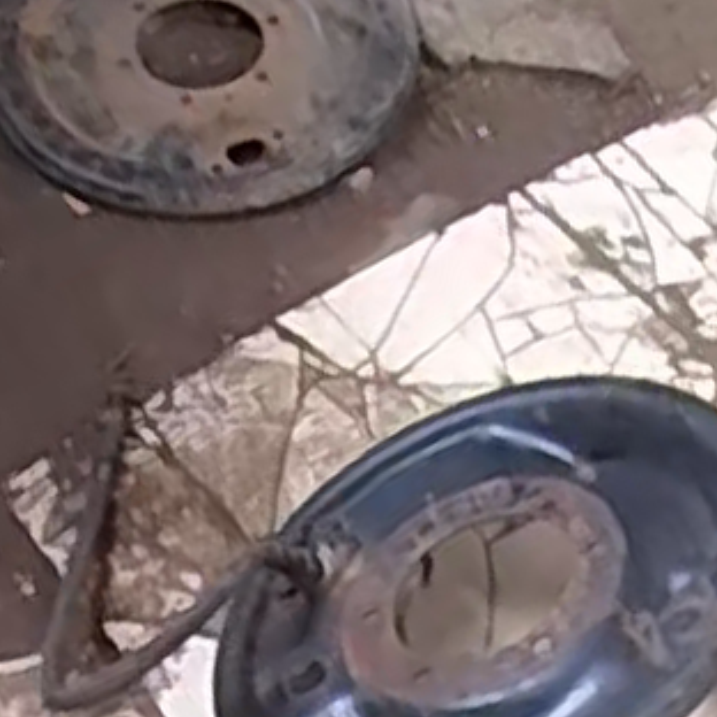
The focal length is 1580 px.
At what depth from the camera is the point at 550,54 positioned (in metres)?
1.118

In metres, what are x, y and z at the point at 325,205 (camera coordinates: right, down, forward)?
(-0.022, -0.101, 1.044)

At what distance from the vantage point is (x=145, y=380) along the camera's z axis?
944mm

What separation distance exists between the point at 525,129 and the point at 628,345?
0.622 feet

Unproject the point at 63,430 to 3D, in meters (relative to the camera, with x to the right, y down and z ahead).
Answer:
(-0.173, 0.042, 0.919)

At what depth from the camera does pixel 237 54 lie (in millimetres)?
1159

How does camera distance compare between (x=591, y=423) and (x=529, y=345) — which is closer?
(x=591, y=423)

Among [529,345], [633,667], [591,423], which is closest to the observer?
[633,667]

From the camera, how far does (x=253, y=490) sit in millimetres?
904

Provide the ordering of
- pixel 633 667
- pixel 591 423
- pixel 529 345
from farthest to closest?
pixel 529 345, pixel 591 423, pixel 633 667

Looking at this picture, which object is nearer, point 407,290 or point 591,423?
point 591,423

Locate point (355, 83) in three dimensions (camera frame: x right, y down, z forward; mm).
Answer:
(-2, -189, 1083)

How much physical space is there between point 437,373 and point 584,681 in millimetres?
307

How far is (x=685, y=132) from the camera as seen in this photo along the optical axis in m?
1.097

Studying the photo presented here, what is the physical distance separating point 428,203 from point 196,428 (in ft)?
0.763

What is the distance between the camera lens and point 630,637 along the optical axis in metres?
0.697

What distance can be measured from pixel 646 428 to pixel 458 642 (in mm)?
153

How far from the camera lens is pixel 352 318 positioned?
0.985m

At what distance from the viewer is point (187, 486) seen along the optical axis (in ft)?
2.947

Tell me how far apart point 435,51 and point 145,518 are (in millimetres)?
415

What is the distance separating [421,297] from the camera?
993 millimetres

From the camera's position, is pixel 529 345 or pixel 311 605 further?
pixel 529 345

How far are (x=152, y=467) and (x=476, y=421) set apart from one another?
0.627 ft
